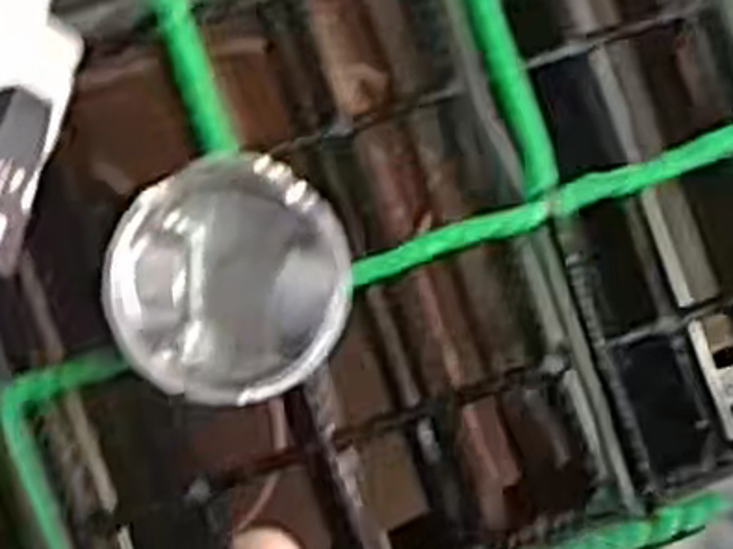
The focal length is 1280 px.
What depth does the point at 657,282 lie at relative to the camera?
2.238ft

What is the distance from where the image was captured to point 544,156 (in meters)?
0.586

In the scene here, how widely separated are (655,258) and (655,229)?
0.052 feet

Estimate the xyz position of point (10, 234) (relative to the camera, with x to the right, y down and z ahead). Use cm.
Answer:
(-12.5, -1.4, 45.3)

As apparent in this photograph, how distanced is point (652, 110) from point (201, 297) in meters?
0.370

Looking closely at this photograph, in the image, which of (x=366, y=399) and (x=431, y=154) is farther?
(x=431, y=154)

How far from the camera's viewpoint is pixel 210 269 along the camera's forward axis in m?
0.543

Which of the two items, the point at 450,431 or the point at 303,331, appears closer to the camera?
the point at 303,331

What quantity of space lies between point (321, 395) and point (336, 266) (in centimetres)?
18.7

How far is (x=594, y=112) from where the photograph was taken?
68.5cm

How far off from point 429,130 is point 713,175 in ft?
0.595

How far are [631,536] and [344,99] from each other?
0.870 ft

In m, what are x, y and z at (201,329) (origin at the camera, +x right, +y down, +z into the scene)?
(-0.069, 0.023, 0.538)

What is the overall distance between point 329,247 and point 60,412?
23.3 centimetres

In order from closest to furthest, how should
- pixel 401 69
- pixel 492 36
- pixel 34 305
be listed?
1. pixel 492 36
2. pixel 34 305
3. pixel 401 69

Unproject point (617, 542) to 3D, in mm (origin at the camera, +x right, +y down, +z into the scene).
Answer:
(114, 122, 581)

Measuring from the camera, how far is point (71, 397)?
26.11 inches

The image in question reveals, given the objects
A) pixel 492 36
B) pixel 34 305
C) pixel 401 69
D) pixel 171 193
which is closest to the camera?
pixel 171 193

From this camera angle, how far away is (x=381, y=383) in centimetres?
67.5

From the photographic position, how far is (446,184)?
77.7 centimetres

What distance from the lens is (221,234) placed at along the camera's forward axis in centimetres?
55.6

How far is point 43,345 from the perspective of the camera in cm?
66.8

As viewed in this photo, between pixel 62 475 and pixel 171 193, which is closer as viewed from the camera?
pixel 171 193
